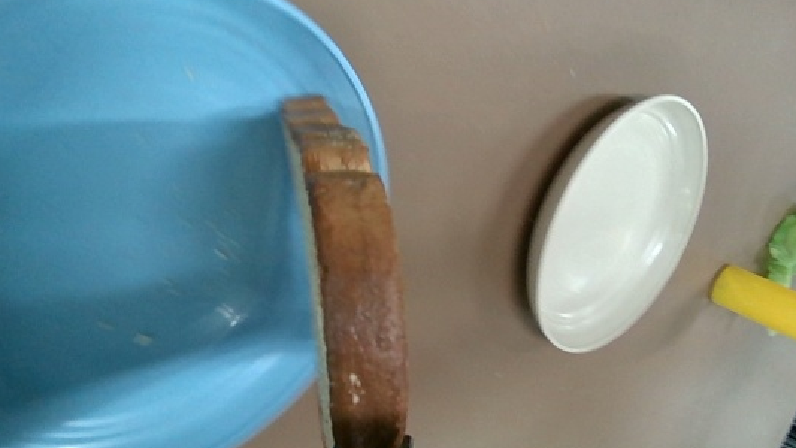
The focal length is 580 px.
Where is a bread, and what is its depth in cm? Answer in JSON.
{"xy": [348, 220], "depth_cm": 13.2}
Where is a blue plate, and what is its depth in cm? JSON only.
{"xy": [120, 329], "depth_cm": 23.3}
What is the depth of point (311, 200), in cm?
13.7
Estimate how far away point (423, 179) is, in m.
0.31
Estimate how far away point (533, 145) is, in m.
0.36
